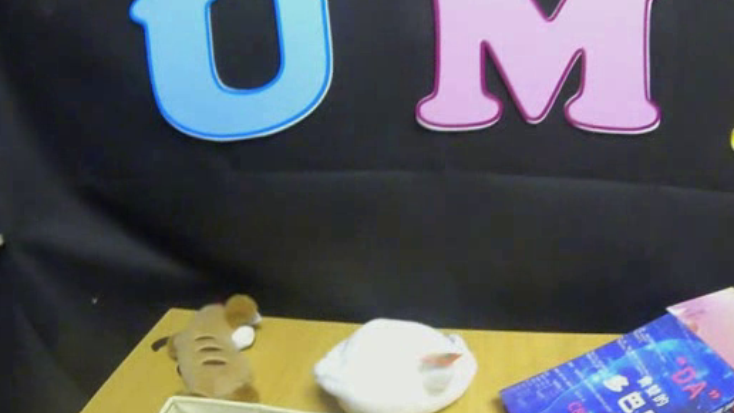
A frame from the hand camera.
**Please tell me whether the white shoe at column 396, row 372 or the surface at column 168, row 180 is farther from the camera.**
The surface at column 168, row 180

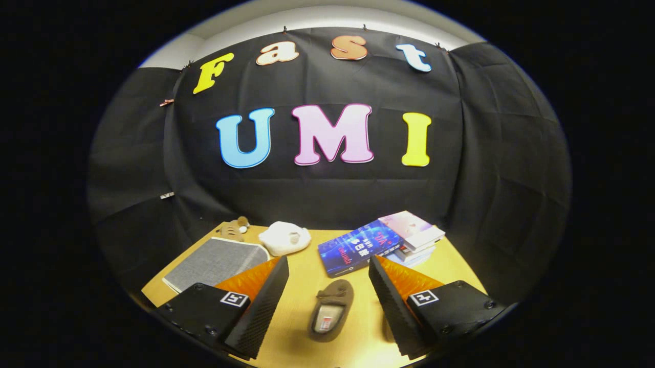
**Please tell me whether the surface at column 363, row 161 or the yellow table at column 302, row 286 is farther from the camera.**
The surface at column 363, row 161

